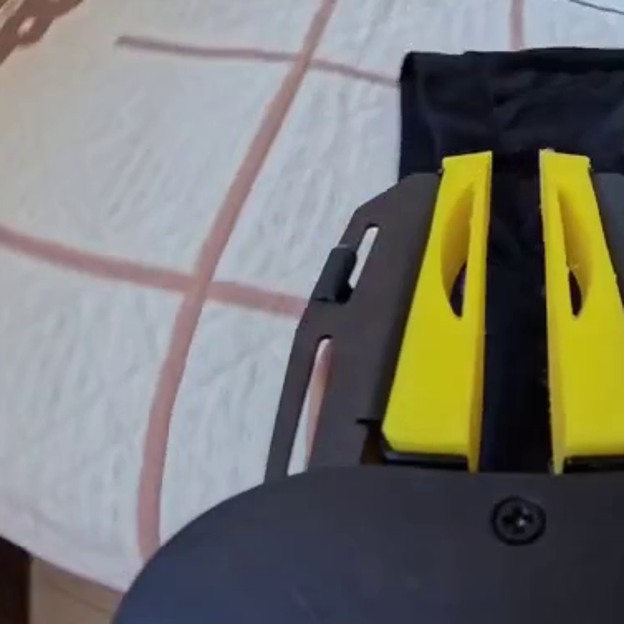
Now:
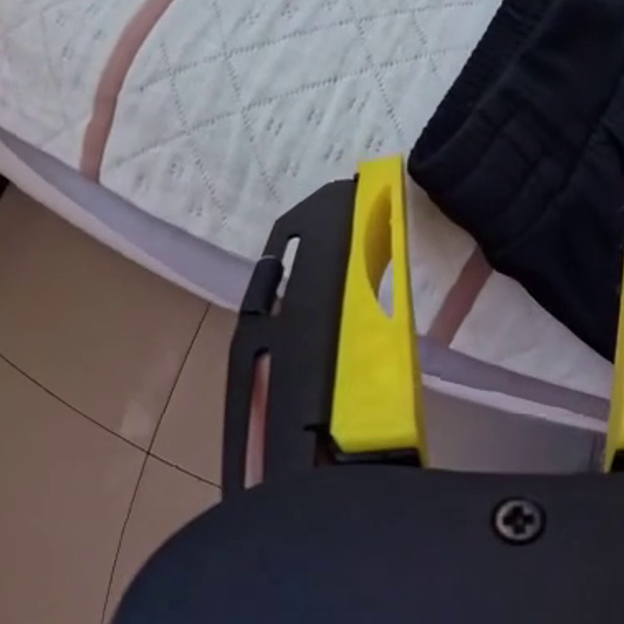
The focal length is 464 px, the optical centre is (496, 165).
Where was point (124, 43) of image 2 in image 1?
[142, 520]
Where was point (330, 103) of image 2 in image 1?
hidden
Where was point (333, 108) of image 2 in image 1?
hidden
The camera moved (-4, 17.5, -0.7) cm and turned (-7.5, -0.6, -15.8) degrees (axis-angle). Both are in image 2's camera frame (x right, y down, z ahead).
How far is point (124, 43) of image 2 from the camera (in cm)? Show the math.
Match in image 1: (142, 520)
Lens distortion: too large to triangulate
Depth by eye ~ 19.2 cm
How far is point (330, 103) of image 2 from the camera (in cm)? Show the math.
Match in image 1: hidden, so can't triangulate
Depth by eye ~ 22.2 cm
